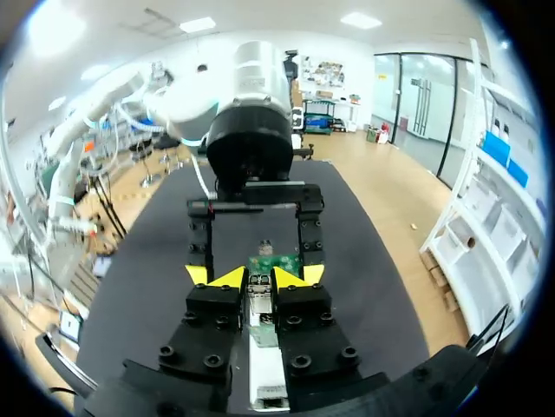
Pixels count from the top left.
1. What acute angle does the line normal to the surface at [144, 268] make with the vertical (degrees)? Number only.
0
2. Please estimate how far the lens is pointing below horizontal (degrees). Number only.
38
